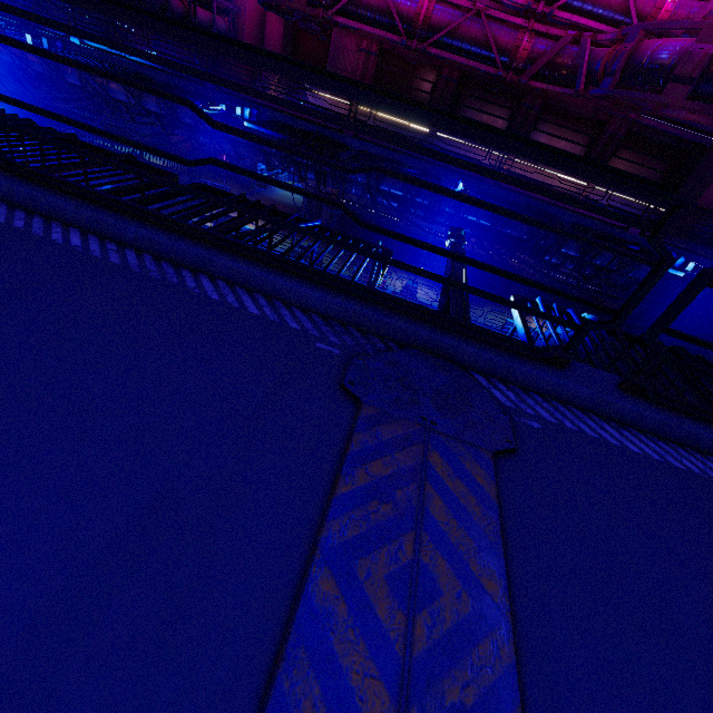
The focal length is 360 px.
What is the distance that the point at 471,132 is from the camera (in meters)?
2.00

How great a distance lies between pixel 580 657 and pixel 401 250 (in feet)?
90.6

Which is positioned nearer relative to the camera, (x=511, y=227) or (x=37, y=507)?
(x=37, y=507)

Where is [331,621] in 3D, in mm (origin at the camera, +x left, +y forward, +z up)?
(82, 1168, -867)

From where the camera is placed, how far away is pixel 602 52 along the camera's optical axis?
15.2 m

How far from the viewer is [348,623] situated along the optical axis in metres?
1.17

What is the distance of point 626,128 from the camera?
20266 mm

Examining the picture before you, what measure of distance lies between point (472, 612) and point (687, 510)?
5.52 ft

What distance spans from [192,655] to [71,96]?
22.5 meters

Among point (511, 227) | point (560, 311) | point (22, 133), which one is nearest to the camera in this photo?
point (22, 133)

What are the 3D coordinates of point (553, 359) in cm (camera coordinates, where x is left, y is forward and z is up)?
(-148, 269, -2)

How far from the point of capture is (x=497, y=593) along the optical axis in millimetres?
1381

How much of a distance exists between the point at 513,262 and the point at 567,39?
12.0 m

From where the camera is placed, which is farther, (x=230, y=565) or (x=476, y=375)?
(x=476, y=375)

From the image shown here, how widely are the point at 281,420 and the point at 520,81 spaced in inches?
890

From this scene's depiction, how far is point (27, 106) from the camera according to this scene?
2.55 m

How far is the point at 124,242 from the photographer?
2.71 metres

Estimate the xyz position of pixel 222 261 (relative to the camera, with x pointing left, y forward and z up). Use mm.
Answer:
(1005, 2670, 713)

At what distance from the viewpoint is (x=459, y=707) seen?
42.6 inches

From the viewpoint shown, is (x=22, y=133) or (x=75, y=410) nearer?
(x=75, y=410)

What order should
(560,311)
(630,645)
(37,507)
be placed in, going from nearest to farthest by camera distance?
(37,507)
(630,645)
(560,311)

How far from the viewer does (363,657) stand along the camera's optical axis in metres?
1.12

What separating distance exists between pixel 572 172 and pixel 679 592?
7.09 feet
